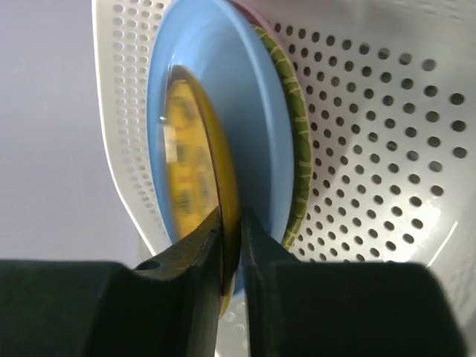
Along the gripper's pointing direction, would the green plate at x=293, y=92 lie beyond a 10 cm advance? True or false? -> false
The blue plate at x=204, y=36 — how far ahead of the fingertips along the approach axis? Reply in plain English. -> Along the tool axis, the blue plate at x=204, y=36 sits beyond the tool tip by 11 cm.
Must the jaws be moved left so they line up with the blue plate at x=204, y=36? True or false? -> true
Does the green plate at x=293, y=92 lie left or right of the jaws? Reply in plain English. -> The lateral correction needed for the green plate at x=293, y=92 is to the right.
